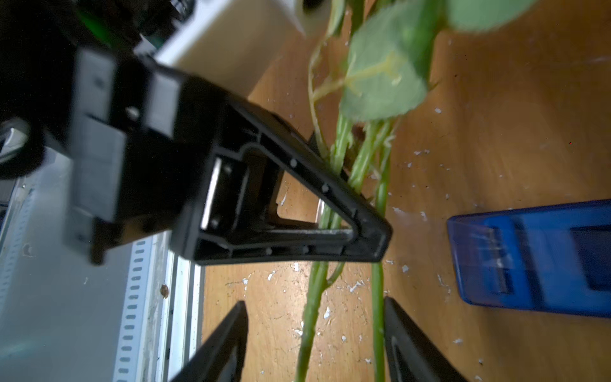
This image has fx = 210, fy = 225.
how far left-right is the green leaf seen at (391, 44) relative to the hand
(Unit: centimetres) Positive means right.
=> 2.6
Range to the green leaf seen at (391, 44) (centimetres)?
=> 6.9
